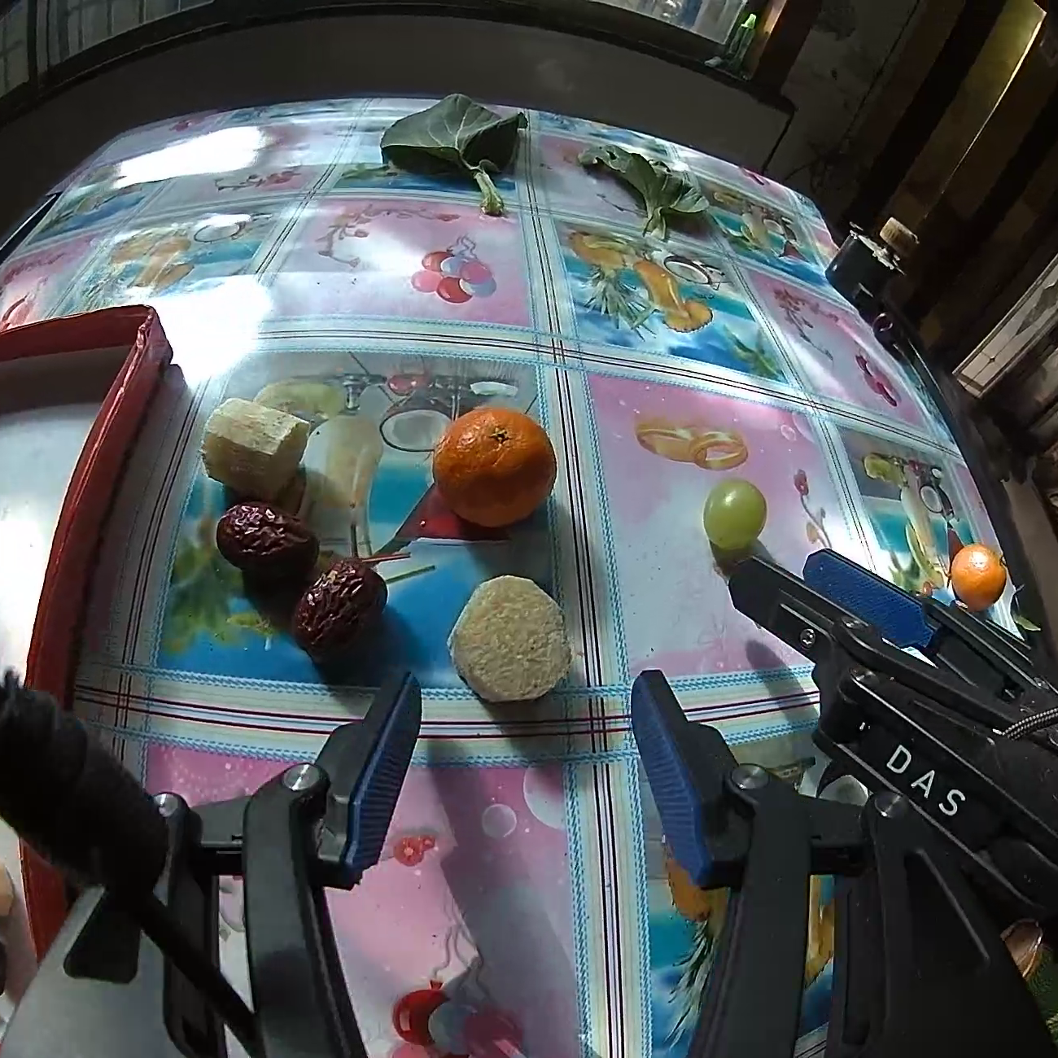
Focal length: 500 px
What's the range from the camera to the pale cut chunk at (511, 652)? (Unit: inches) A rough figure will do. roughly 5 inches
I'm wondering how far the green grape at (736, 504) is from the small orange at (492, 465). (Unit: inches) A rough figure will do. roughly 3 inches
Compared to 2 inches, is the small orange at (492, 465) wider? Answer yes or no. no
